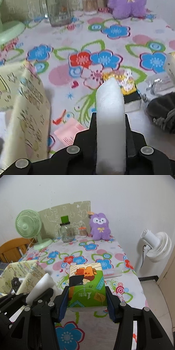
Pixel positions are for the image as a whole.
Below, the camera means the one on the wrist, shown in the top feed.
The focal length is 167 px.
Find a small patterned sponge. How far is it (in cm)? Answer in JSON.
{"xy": [127, 88], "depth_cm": 26.1}
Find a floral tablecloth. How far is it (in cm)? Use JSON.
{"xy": [113, 37], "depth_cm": 43.6}
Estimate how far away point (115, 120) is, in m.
0.093
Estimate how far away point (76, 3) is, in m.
0.617
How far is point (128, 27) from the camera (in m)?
0.483
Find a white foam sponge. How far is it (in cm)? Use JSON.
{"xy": [110, 124], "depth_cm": 9.1}
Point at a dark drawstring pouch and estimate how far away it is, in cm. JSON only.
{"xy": [168, 113], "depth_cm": 20.7}
